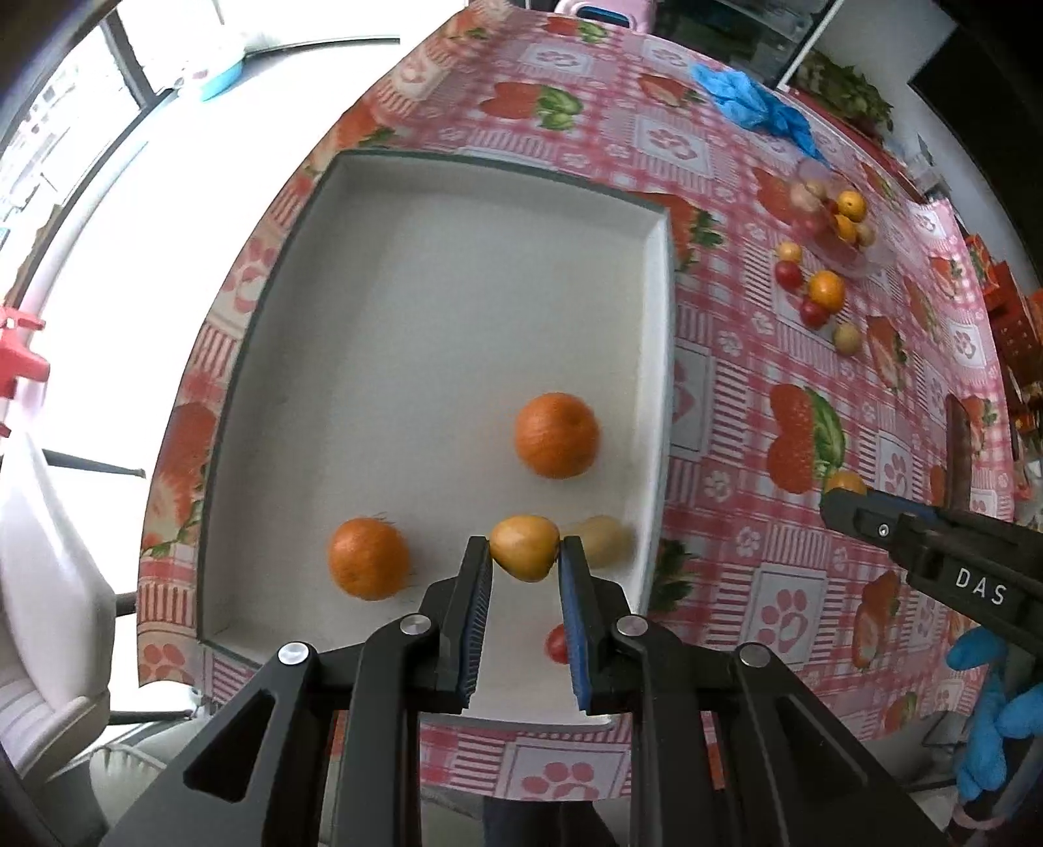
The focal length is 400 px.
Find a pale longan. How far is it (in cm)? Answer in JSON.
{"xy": [603, 539], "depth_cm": 18.8}
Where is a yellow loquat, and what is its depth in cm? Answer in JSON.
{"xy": [523, 546], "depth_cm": 11.5}
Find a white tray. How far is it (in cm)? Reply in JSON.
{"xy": [405, 261], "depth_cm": 21.9}
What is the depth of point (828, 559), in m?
0.227
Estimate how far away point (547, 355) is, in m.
0.221
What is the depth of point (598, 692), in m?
0.062
